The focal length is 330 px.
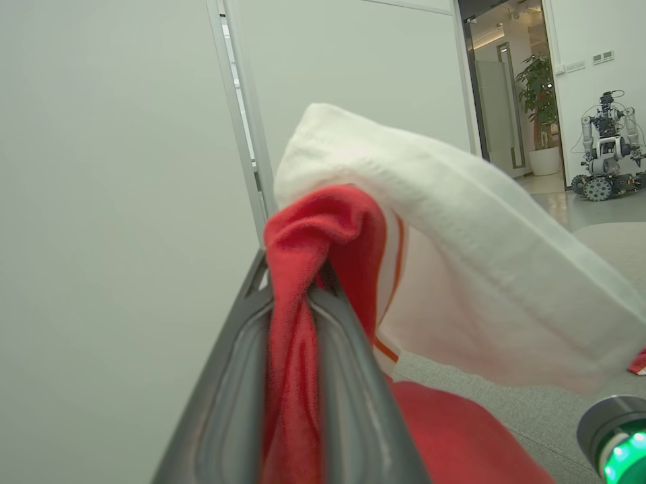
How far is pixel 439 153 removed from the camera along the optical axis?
0.08 m

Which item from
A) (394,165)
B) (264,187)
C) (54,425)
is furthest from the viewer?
(264,187)

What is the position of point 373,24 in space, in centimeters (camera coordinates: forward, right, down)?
(108.1, 16.9, -72.1)

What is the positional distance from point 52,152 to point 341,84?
79.3 cm

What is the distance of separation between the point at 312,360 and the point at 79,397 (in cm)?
78.7

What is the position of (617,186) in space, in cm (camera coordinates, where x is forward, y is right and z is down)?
(311.7, 259.3, -49.2)

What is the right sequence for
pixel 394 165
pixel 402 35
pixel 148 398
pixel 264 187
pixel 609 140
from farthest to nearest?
1. pixel 609 140
2. pixel 402 35
3. pixel 264 187
4. pixel 148 398
5. pixel 394 165

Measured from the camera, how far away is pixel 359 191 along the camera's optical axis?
8.0 centimetres

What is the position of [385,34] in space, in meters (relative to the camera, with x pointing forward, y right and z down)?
(1.119, 0.214, -0.707)

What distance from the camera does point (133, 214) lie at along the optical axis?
660 mm

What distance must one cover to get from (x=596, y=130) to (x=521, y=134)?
4.755 ft

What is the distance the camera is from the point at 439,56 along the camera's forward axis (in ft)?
4.30

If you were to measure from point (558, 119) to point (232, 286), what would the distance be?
13.924 feet

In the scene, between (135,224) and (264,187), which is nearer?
(135,224)

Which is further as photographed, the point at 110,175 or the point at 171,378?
the point at 171,378

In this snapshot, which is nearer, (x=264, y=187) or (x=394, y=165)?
(x=394, y=165)

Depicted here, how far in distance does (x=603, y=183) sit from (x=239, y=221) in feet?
11.62

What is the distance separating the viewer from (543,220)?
8.7 centimetres

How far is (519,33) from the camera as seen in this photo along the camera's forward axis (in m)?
4.16

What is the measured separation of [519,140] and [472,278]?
545.9 centimetres

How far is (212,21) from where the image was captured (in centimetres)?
74.2

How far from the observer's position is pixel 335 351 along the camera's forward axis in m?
0.07

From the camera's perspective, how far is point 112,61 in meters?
0.61
